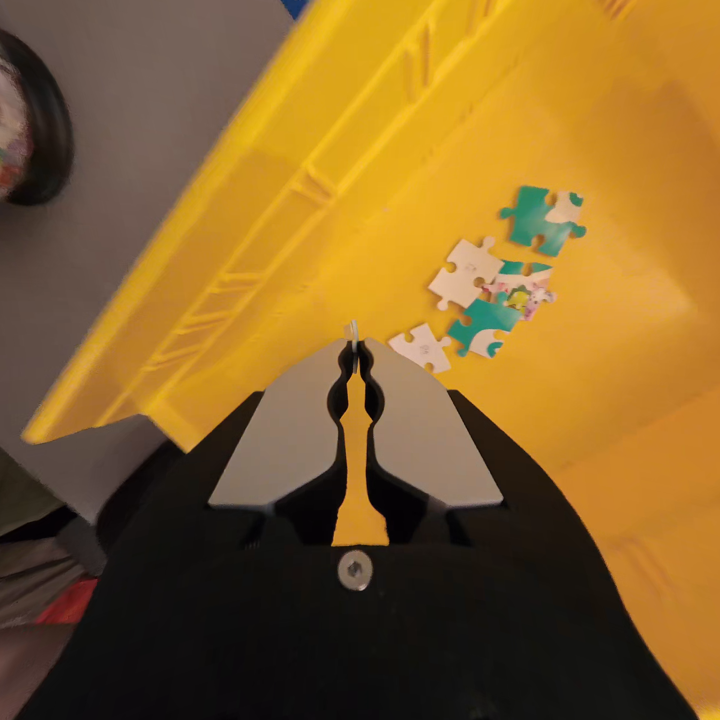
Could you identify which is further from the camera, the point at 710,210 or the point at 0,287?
the point at 0,287

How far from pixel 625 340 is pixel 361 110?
0.163 m

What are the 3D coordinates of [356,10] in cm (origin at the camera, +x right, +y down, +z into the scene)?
(-0.1, -7.2, 6.3)

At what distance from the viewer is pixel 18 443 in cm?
26.8

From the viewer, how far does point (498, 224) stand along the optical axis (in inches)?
5.91

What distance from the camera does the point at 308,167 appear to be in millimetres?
92

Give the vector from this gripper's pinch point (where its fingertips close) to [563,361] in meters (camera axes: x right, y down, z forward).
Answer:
(0.111, 0.008, 0.018)

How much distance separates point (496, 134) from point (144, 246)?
8.25 inches

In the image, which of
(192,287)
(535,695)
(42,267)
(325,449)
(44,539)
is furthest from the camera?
(44,539)

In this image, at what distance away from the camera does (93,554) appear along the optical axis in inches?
18.89

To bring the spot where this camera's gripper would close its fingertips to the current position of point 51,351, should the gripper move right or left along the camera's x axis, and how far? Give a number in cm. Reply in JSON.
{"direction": "left", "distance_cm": 23.5}

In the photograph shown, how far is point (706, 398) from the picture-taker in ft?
0.497

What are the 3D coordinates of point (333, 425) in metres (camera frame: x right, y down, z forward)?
(-0.007, 0.018, 0.083)

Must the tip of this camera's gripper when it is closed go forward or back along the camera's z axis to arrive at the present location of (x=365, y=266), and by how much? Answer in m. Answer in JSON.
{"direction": "forward", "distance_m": 0.023}

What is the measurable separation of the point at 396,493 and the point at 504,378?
0.418ft

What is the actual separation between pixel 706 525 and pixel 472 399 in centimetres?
10.1

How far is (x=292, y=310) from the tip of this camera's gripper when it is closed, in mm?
60

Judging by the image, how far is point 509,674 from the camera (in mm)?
40

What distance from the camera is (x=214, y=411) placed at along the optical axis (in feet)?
0.590

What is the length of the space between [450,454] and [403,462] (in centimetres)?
1.2

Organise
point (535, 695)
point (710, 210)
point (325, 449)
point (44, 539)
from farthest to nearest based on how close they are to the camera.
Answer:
point (44, 539)
point (710, 210)
point (325, 449)
point (535, 695)

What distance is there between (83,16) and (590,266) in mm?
294

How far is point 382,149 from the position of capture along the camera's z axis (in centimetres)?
11.2

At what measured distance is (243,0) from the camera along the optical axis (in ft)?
0.480

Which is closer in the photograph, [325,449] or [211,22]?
[325,449]

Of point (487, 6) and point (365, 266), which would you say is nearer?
point (487, 6)

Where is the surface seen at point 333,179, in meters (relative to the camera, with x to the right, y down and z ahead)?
(-0.009, -0.064, 0.107)
